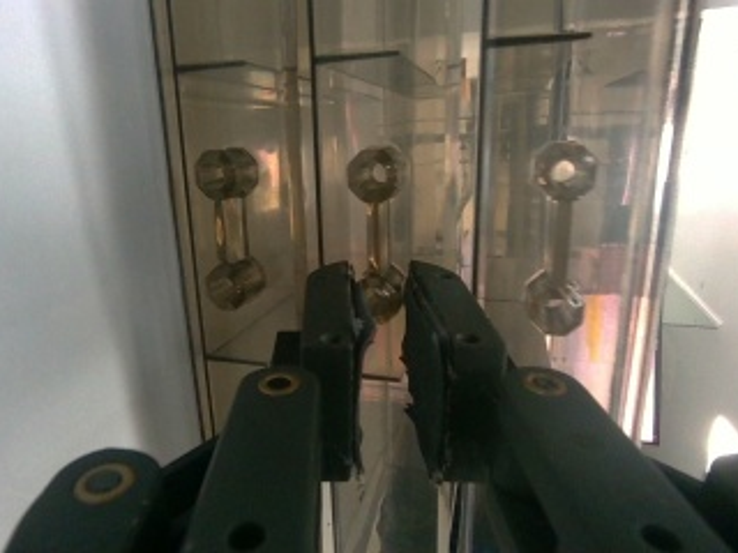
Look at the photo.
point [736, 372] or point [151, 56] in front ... Point [151, 56].
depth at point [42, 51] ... 8.3 centimetres.
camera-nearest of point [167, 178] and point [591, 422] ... Point [591, 422].
